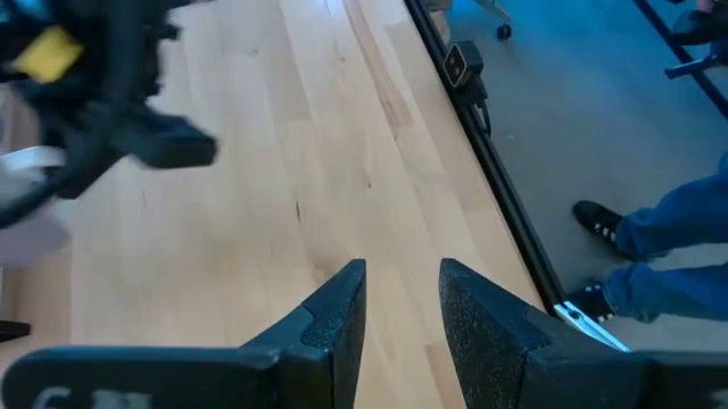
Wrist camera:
* **L/R offset from the jaws to the white mug at (34, 238):** 0.25 metres to the left
* **the white mug at (34, 238) along-axis offset from the fingertips:** 0.14 metres
